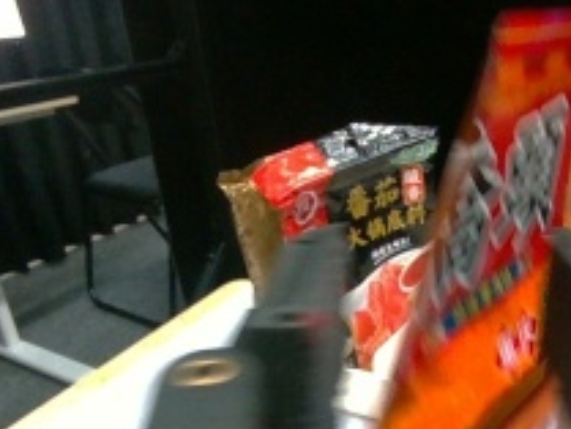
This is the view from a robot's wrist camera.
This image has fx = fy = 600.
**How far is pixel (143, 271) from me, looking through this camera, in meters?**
2.388

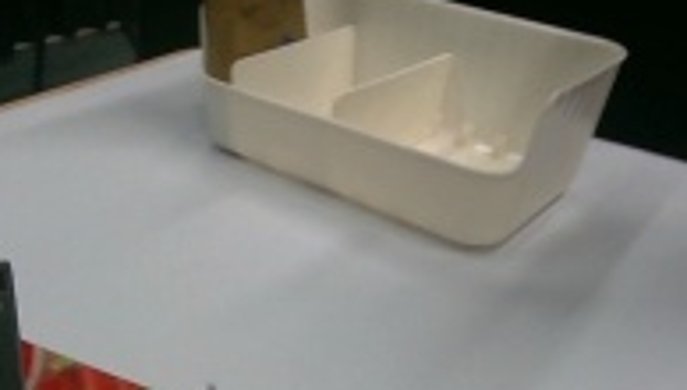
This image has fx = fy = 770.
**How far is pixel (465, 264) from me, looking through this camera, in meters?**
0.415

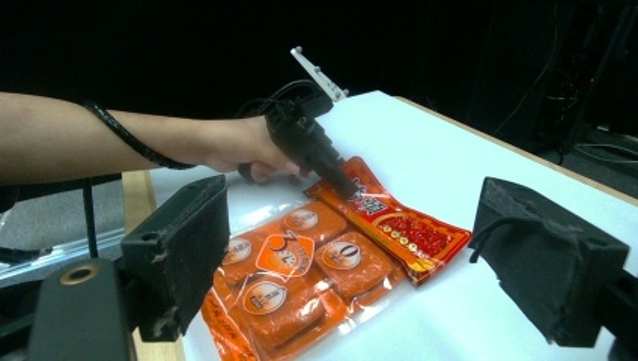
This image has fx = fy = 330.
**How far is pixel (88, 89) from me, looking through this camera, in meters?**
1.071

